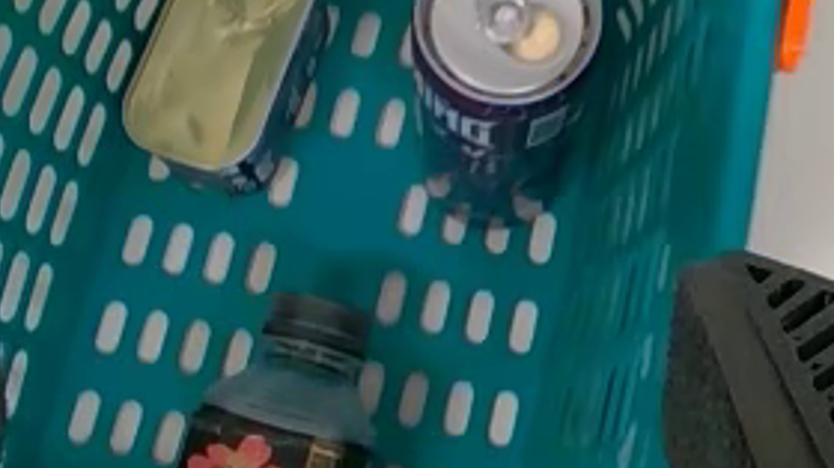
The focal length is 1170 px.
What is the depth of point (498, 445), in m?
0.458
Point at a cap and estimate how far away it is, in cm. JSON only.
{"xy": [308, 317], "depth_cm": 41.8}
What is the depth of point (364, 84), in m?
0.505
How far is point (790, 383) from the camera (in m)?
0.097
